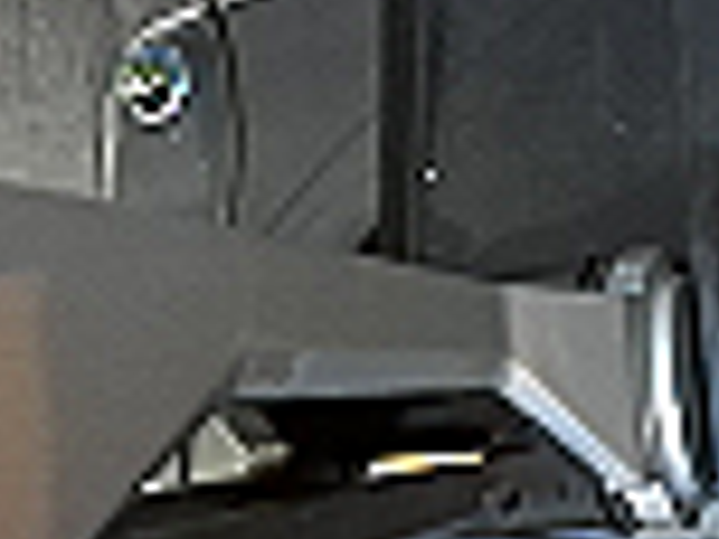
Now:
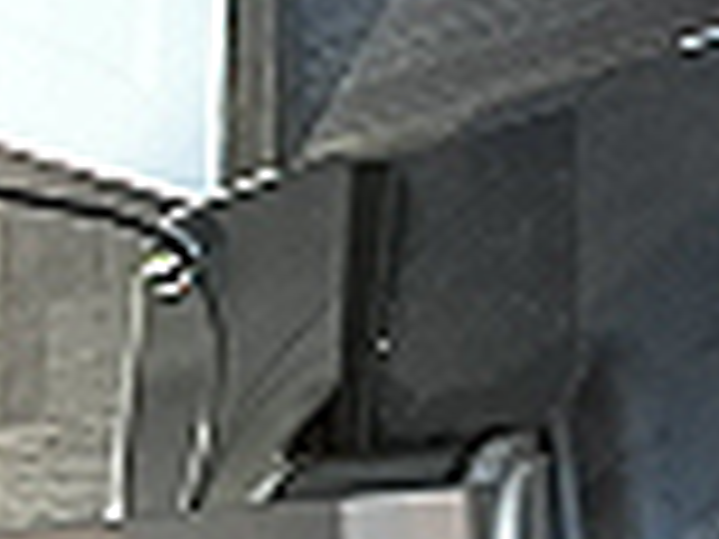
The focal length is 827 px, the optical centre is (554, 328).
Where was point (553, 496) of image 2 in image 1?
[694, 322]
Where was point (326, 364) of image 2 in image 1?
[363, 196]
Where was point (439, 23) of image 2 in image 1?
out of view
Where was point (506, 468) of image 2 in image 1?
[651, 280]
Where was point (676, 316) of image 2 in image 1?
out of view
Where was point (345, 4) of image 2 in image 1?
out of view
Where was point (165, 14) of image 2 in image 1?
out of view
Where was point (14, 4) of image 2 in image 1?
out of view
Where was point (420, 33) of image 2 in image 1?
out of view
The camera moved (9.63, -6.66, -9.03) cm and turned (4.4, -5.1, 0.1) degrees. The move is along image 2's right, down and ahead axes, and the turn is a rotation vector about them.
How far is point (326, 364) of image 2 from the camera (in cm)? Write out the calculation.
Same point in image 1: (363, 196)
Lens distortion: small
Corrected for the turn = (363, 196) rotated by (-4.4, 5.1, -0.1) degrees = (440, 262)
Parallax in x = 440 - 326 = 114 px
Pixels from centre = 440 - 554 = -114 px
Depth = (focal length * move right - pixels from centre * move ahead) / parallax = (827 * 9.63 - (-114) * (-9.03)) / 114 = (7964.01 - 1029.42) / 114 = 6934.59 / 114 = 60.8 cm
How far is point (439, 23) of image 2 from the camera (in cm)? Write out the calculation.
Same point in image 1: out of view, so can't triangulate
Estimated depth: about 97.7 cm
